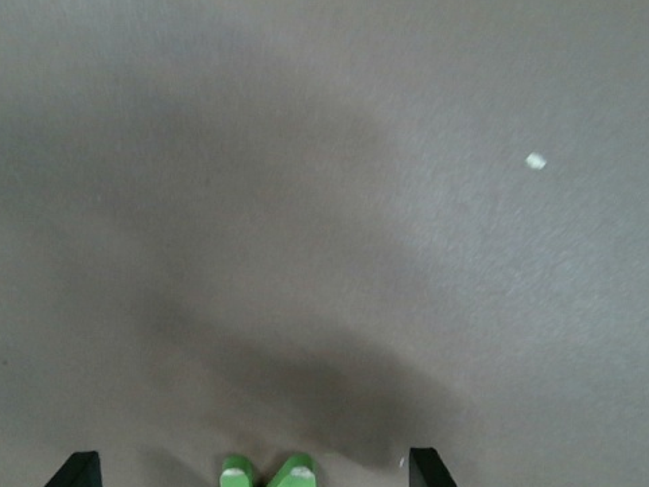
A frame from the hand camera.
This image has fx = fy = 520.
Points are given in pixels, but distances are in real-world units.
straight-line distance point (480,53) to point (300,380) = 11 centimeters
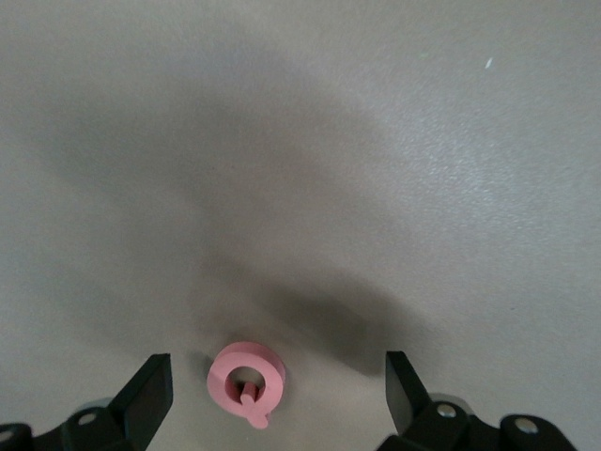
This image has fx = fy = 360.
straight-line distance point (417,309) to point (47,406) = 18 centimeters
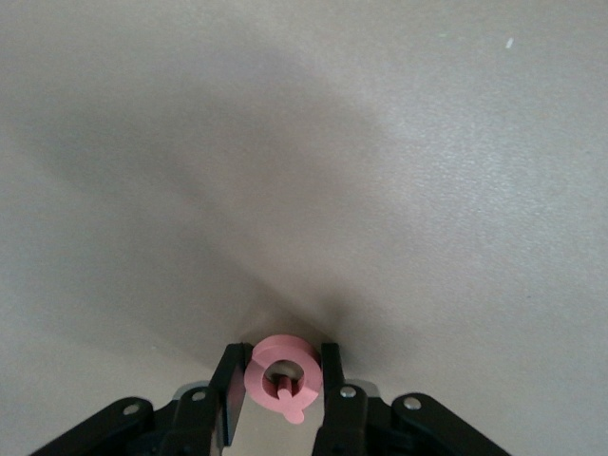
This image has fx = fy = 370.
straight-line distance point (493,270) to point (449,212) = 3 centimeters
